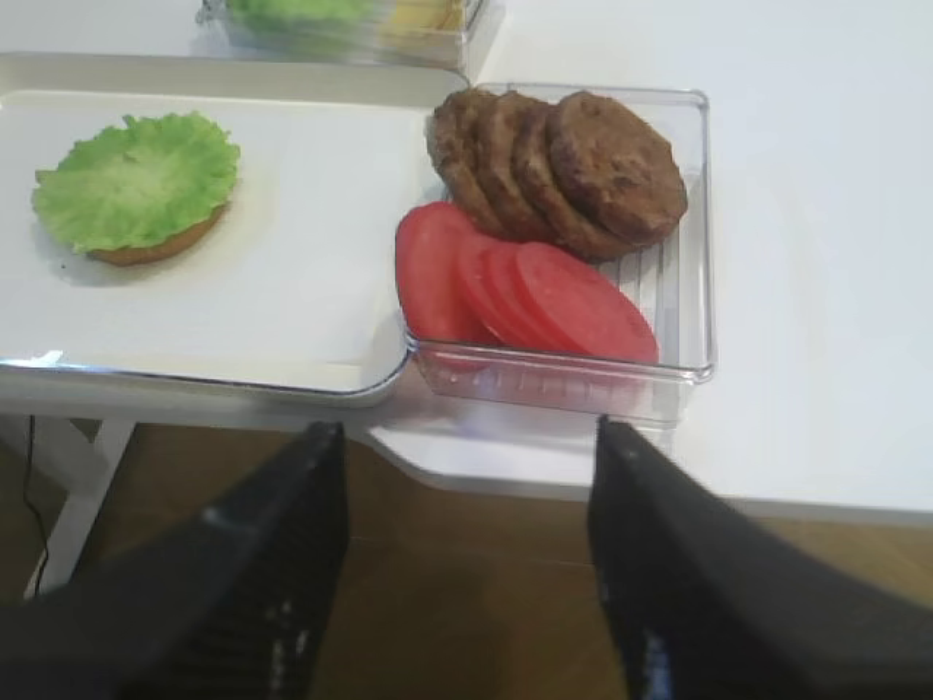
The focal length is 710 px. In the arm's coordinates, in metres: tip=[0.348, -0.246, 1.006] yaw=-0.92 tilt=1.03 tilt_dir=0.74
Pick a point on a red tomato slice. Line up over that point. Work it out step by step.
Red tomato slice: pixel (429, 236)
Where the gripper would land: (531, 689)
Offset right in the image: about -0.034 m
Offset up in the image: about 0.173 m
Image right, in the arm's axes = (cos(yaw), sin(yaw)) = (cos(-0.92), sin(-0.92)) = (0.606, -0.796)
Image up, in the arm's axes = (-sin(yaw), cos(yaw)) = (0.796, 0.606)
Move = offset right * image right + offset up * image up = -0.034 * (0.606, -0.796) + 0.173 * (0.796, 0.606) = (0.117, 0.132) m
New position = tip + move = (0.348, -0.246) + (0.117, 0.132) = (0.465, -0.114) m
Distance to move = sqrt(0.117^2 + 0.132^2) = 0.176 m
Lined up to begin with (within 0.02 m)? 0.176 >= 0.02, so no
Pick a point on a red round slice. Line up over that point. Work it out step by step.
Red round slice: pixel (564, 295)
Where the gripper would land: (531, 689)
Offset right in the image: about 0.026 m
Offset up in the image: about 0.158 m
Image right, in the arm's axes = (cos(yaw), sin(yaw)) = (cos(-0.92), sin(-0.92)) = (0.606, -0.796)
Image up, in the arm's axes = (-sin(yaw), cos(yaw)) = (0.796, 0.606)
Move = offset right * image right + offset up * image up = 0.026 * (0.606, -0.796) + 0.158 * (0.796, 0.606) = (0.142, 0.075) m
New position = tip + move = (0.348, -0.246) + (0.142, 0.075) = (0.490, -0.171) m
Distance to move = sqrt(0.142^2 + 0.075^2) = 0.161 m
Lined up to begin with (within 0.02 m)? 0.161 >= 0.02, so no
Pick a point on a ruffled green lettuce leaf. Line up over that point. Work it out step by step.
Ruffled green lettuce leaf: pixel (131, 185)
Where the gripper would land: (531, 689)
Offset right in the image: about -0.221 m
Offset up in the image: about 0.266 m
Image right, in the arm's axes = (cos(yaw), sin(yaw)) = (cos(-0.92), sin(-0.92)) = (0.606, -0.796)
Image up, in the arm's axes = (-sin(yaw), cos(yaw)) = (0.796, 0.606)
Move = offset right * image right + offset up * image up = -0.221 * (0.606, -0.796) + 0.266 * (0.796, 0.606) = (0.078, 0.337) m
New position = tip + move = (0.348, -0.246) + (0.078, 0.337) = (0.426, 0.091) m
Distance to move = sqrt(0.078^2 + 0.337^2) = 0.346 m
Lined up to begin with (within 0.02 m)? 0.346 >= 0.02, so no
